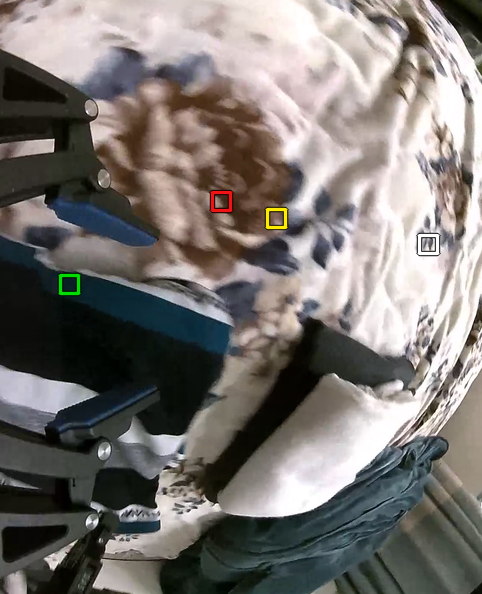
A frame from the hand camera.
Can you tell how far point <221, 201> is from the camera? Depth: 15.9 cm.
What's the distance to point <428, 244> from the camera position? Estimated at 26.3 cm.
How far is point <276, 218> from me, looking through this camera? I'd say 17.8 cm.
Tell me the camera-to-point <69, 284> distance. 11.3 cm, roughly.
